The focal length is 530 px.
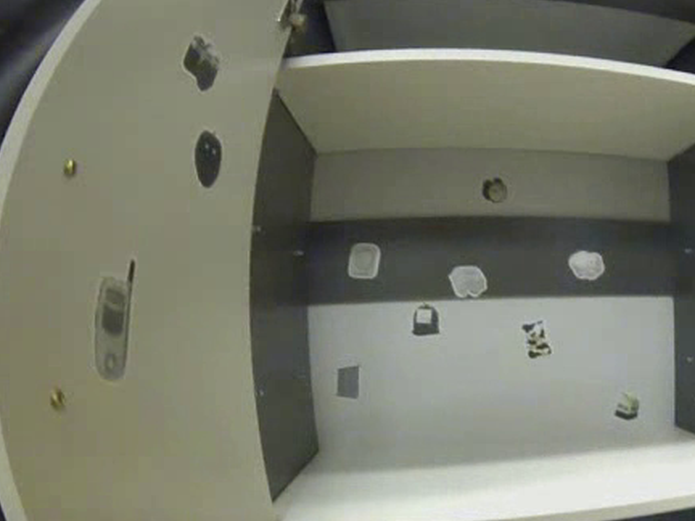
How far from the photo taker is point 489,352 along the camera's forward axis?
59.0cm

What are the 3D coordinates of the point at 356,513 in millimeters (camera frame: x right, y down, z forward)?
(-8, 234, 387)

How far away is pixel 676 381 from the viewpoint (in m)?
0.541

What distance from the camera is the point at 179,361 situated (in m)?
0.272

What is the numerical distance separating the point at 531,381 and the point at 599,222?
0.826 ft

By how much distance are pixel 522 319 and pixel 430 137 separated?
0.919 feet

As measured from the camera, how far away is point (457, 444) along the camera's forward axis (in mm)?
578

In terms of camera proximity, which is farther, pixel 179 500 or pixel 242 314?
pixel 242 314

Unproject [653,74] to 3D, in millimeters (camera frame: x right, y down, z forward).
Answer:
(258, -218, 400)

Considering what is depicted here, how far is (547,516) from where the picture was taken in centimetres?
33.5

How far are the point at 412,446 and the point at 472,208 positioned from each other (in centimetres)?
33.9

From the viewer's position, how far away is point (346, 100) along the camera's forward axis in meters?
0.523

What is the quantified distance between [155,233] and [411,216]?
419 millimetres

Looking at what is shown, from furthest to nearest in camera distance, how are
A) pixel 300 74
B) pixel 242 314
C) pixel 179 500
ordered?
pixel 300 74 → pixel 242 314 → pixel 179 500

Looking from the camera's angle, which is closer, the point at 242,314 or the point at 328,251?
the point at 242,314

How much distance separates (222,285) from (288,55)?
0.865ft

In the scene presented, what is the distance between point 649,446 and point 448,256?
353mm

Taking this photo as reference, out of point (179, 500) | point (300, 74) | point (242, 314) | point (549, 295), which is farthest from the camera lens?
point (549, 295)

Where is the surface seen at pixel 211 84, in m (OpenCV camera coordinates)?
(-0.096, -0.125, 0.300)

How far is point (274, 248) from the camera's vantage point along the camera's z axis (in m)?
0.508

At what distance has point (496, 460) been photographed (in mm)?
500

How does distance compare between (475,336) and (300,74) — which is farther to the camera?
(475,336)

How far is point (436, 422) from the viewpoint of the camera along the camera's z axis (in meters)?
0.584
